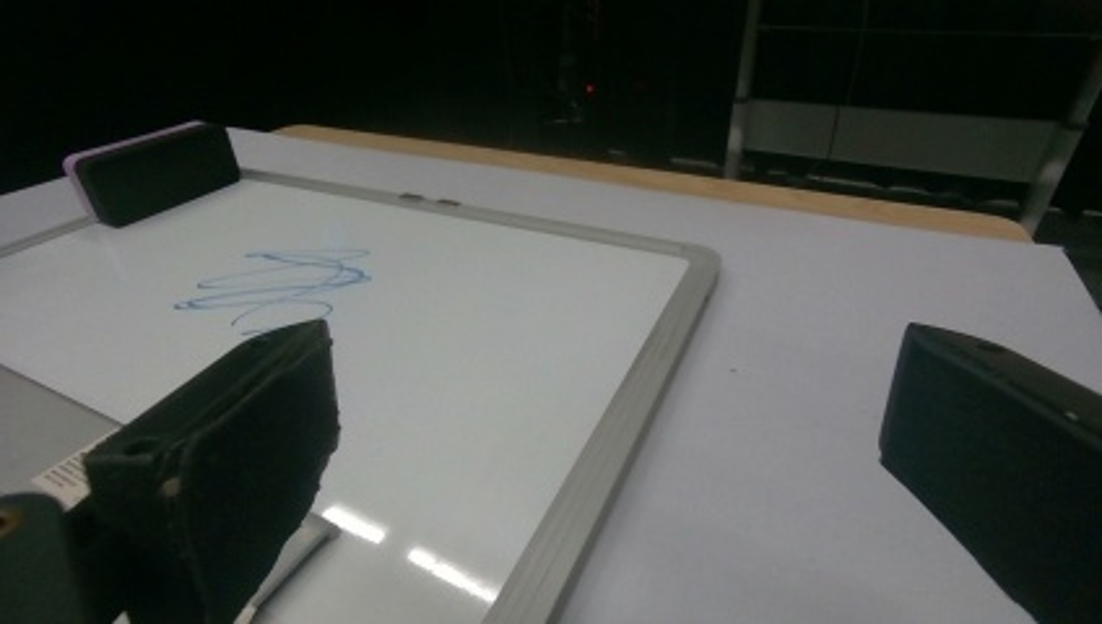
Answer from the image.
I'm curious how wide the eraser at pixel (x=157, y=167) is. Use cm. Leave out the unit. 5.3
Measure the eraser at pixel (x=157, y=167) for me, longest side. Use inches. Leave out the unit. 4.2
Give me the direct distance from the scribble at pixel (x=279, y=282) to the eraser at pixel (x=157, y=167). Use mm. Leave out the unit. 182
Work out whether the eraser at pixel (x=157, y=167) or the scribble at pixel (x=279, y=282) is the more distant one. eraser
